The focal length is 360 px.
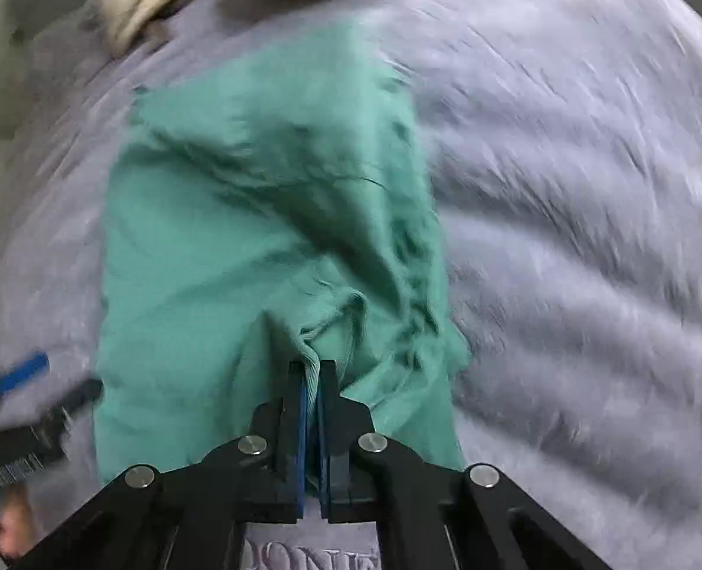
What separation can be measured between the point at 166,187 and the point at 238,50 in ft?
0.620

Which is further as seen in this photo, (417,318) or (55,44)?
(55,44)

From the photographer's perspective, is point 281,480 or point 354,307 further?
point 354,307

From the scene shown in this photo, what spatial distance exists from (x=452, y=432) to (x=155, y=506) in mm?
129

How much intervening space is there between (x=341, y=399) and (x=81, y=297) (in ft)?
1.203

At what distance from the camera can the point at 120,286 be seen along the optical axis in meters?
0.213

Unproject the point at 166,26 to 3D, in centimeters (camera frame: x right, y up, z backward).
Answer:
(-26.7, 39.8, -39.6)

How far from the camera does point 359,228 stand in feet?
0.545

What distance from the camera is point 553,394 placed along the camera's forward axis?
145 mm

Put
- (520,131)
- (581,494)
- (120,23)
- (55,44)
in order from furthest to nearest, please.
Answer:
(55,44)
(120,23)
(520,131)
(581,494)

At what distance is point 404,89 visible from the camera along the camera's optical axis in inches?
8.38

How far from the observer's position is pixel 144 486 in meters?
0.059

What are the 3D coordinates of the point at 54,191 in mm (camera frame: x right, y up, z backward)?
(-481, 157, -434)

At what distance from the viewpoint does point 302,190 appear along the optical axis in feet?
0.595

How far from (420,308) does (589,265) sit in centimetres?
8.8

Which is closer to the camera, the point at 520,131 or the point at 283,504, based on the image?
the point at 283,504

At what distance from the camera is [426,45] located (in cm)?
21.4

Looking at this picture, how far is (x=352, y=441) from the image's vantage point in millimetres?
84

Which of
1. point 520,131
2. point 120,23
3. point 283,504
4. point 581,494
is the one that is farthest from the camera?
point 120,23

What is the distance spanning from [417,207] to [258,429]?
0.127 metres

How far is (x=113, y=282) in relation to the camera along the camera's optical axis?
0.706ft

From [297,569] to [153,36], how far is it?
2.162 ft

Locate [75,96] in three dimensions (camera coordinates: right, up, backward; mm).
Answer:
(-569, 405, -526)
